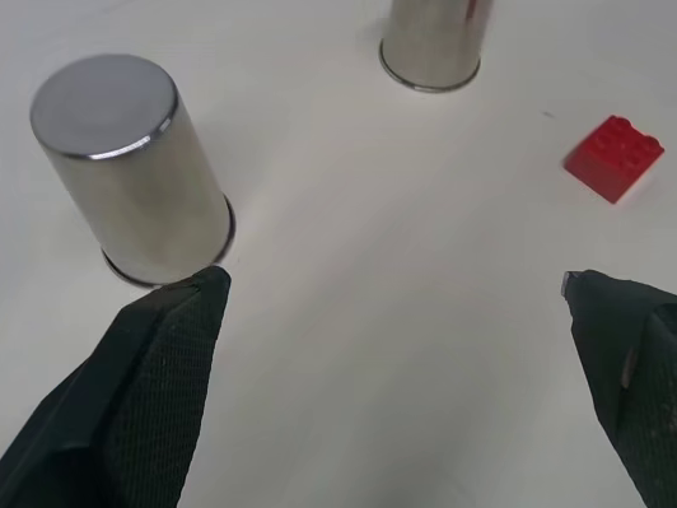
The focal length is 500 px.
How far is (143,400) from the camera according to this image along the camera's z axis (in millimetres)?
65

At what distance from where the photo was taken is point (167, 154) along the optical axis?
0.173 meters

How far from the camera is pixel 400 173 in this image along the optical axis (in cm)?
24.8

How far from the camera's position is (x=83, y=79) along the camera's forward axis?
16.9cm

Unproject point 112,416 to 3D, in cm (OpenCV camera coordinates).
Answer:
(-2.6, 1.9, 5.9)

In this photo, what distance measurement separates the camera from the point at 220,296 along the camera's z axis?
3.91 inches

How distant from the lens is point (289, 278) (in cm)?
22.3

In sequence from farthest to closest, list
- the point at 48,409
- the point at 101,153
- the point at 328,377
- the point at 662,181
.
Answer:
the point at 662,181 → the point at 328,377 → the point at 101,153 → the point at 48,409

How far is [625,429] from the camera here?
3.00 inches

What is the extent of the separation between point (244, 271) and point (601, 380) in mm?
167

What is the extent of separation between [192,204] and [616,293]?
0.158 meters

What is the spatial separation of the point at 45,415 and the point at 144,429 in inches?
0.46

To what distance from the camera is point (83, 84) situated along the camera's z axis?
0.168m

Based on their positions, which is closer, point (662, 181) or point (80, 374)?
point (80, 374)

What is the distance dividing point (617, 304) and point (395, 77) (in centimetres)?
22.6

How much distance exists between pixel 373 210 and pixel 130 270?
111 mm

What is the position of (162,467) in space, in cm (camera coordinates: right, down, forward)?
(-2.5, 3.0, 7.1)

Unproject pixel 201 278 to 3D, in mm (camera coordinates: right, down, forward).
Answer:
(-26, 5, 96)

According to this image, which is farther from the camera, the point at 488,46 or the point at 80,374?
the point at 488,46

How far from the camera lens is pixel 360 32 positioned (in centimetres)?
29.1

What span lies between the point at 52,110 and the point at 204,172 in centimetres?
5.6

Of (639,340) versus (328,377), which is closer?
(639,340)

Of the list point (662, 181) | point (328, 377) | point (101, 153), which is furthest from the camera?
point (662, 181)
